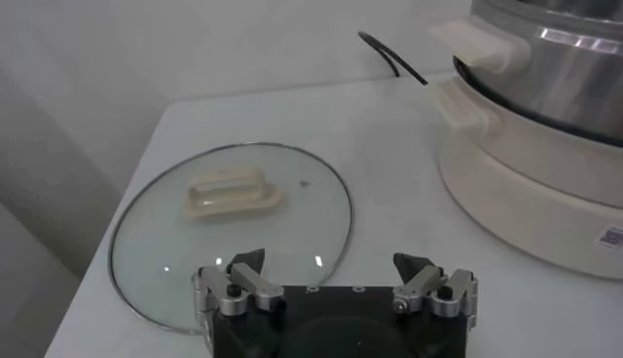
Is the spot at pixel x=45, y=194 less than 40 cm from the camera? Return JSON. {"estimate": false}
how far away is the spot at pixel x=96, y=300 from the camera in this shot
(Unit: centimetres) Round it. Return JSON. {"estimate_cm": 32}
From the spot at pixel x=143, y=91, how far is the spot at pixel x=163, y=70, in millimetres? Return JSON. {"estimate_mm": 60}
